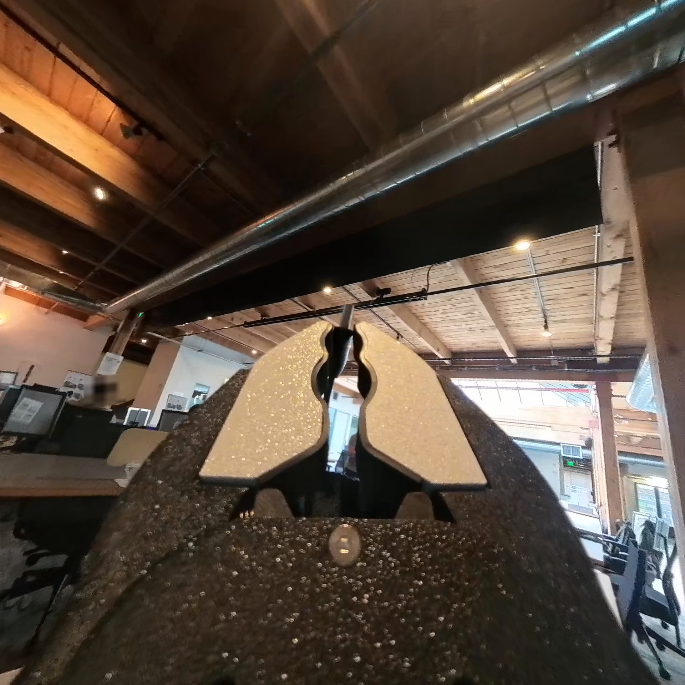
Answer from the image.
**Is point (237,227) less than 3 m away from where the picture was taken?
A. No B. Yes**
A

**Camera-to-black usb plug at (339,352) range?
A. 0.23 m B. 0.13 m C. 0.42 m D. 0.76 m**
B

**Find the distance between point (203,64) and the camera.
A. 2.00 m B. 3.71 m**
A

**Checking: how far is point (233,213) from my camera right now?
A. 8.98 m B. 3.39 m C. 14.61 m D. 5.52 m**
B

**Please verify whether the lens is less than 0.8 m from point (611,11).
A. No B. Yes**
A

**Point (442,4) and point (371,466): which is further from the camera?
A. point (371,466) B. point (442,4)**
B

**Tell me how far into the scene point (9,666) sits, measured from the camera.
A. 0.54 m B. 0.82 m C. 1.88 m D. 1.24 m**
D

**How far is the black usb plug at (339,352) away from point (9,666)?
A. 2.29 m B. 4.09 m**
A

